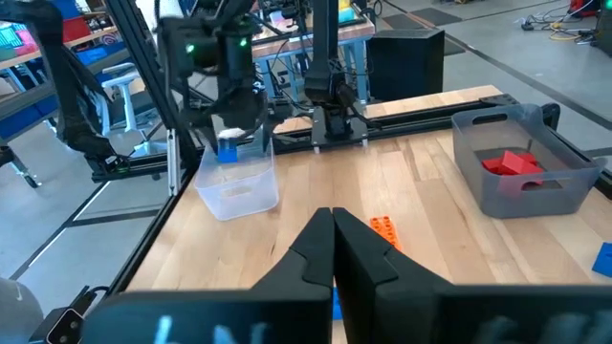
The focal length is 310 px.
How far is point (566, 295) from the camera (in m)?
0.035
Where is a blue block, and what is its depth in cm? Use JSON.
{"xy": [602, 267], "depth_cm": 34.1}
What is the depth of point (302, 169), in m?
0.645
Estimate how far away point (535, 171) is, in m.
0.467
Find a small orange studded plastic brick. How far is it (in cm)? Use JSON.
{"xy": [381, 224], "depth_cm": 44.8}
